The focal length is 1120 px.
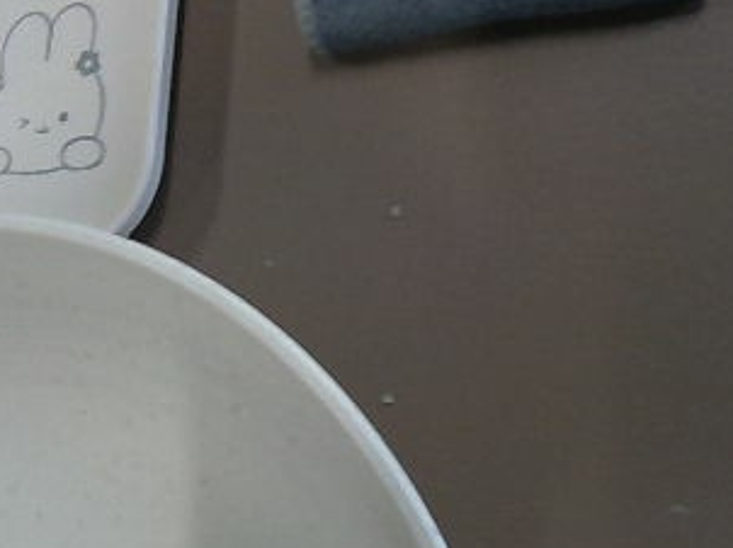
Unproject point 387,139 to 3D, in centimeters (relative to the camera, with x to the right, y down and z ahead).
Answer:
(0.6, -4.1, 34.2)

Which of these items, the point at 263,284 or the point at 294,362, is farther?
the point at 263,284

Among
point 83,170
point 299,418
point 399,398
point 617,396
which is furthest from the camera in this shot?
point 83,170

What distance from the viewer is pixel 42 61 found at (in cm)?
40.9

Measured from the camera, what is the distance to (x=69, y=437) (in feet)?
0.670

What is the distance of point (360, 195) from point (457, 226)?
0.034m

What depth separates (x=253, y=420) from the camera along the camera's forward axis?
193mm

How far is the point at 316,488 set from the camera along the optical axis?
0.189 metres

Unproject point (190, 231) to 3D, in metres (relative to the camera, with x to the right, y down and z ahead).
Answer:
(-0.057, -0.014, 0.367)

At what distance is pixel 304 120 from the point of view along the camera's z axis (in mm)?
357

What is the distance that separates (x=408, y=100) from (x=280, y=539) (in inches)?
7.14

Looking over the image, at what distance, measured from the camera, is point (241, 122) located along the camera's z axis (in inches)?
14.47

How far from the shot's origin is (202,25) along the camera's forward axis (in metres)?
0.384

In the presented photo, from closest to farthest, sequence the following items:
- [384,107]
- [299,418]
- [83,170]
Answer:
[299,418] → [384,107] → [83,170]

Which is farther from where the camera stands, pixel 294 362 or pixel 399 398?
pixel 399 398

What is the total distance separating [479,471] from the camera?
12.05 inches

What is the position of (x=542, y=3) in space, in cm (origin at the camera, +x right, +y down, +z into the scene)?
(5.0, -7.7, 31.7)

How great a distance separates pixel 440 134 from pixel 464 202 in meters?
0.023

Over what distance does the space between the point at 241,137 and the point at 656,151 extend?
136 millimetres

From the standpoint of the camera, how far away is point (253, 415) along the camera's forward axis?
19.3 centimetres

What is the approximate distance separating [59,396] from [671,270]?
0.165 m

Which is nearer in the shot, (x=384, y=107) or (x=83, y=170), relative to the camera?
(x=384, y=107)

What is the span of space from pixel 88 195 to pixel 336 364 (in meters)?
0.113
